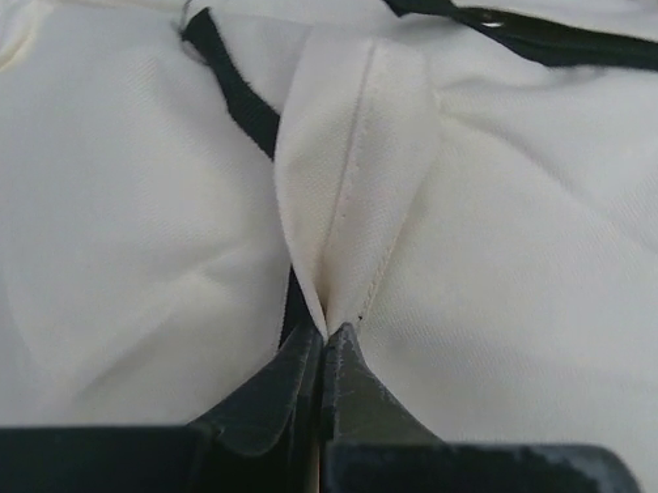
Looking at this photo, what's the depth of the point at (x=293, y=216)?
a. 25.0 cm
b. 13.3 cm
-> b
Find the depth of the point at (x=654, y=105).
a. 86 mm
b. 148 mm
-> b
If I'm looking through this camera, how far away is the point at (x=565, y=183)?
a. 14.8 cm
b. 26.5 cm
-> a
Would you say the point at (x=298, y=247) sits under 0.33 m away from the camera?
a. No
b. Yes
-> b
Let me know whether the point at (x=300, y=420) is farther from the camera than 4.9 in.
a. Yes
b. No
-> b
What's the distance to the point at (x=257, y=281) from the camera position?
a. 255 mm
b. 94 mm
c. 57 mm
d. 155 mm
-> d
